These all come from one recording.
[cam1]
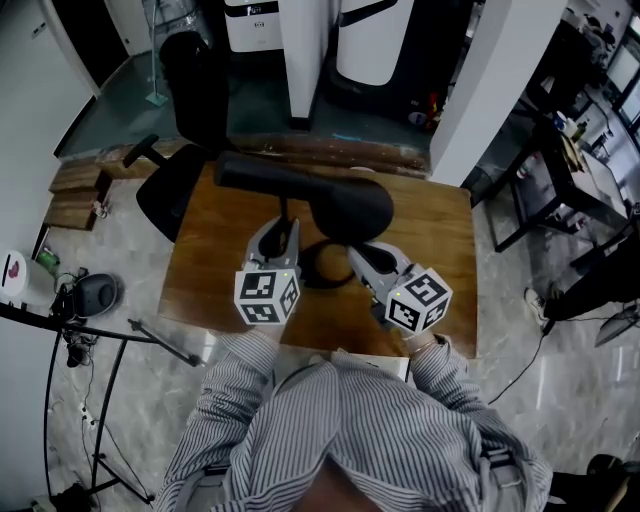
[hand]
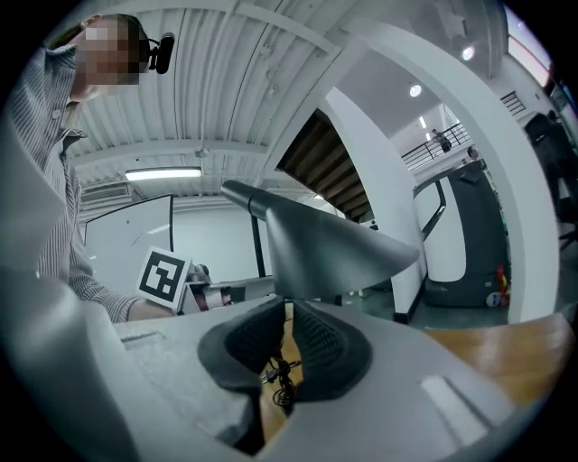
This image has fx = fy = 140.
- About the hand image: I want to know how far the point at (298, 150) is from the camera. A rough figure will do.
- 2.1 meters.
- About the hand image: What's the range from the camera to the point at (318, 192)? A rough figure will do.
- 2.8 meters.
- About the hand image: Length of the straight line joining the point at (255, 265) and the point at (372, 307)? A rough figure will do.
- 2.6 meters.
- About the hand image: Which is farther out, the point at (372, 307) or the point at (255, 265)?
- The point at (255, 265).
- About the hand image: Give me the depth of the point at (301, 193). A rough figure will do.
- 3.5 meters.
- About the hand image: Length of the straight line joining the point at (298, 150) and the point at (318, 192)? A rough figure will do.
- 1.0 meters.
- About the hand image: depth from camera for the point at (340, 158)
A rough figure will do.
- 2.1 meters.
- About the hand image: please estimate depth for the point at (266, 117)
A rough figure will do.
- 1.6 meters.
